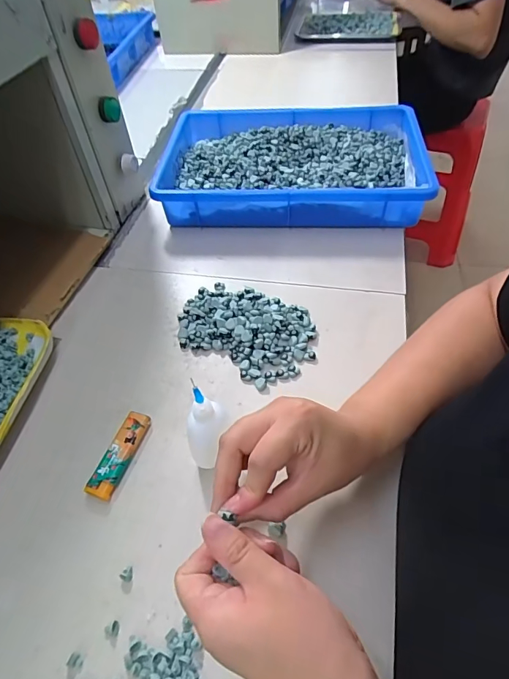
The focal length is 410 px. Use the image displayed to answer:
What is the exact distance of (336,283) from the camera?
19.66 inches

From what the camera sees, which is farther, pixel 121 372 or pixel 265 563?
pixel 121 372

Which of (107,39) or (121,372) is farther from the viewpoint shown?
(107,39)

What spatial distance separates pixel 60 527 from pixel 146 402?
0.125 metres

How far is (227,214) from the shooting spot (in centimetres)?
56.4

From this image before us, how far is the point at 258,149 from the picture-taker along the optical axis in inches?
24.89

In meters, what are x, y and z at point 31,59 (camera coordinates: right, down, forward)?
(-0.219, -0.275, 0.408)

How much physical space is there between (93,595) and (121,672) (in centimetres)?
5.4

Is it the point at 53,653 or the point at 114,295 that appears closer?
the point at 53,653

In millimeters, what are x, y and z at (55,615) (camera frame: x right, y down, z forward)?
(-144, 200, 300)

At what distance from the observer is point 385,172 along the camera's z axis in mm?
581

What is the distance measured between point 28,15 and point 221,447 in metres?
0.433

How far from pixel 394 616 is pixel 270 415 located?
151 millimetres

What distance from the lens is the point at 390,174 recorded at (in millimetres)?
581

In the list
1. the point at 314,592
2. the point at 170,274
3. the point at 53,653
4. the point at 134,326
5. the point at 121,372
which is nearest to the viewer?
the point at 314,592

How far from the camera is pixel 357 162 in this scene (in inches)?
23.08

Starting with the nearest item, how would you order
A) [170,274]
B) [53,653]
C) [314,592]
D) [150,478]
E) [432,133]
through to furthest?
[314,592] → [53,653] → [150,478] → [170,274] → [432,133]

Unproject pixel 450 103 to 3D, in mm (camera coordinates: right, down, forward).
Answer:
(611, -737, 1296)

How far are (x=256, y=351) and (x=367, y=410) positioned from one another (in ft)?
0.483

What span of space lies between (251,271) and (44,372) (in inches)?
10.24

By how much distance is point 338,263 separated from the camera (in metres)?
0.518

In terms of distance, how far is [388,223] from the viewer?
1.824ft

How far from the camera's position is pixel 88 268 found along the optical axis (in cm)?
54.0
